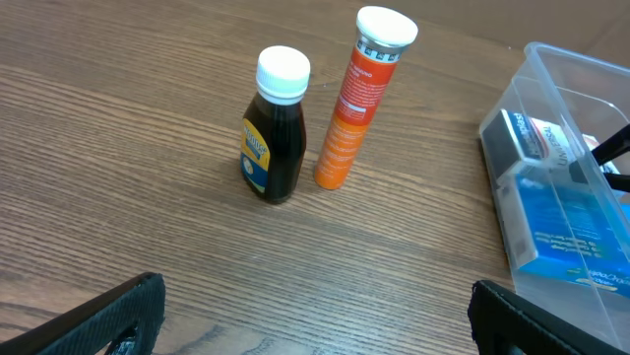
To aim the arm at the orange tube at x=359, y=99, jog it 0.03 m to the right and 0.03 m up.
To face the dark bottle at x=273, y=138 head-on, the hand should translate 0.03 m to the left and 0.01 m up.
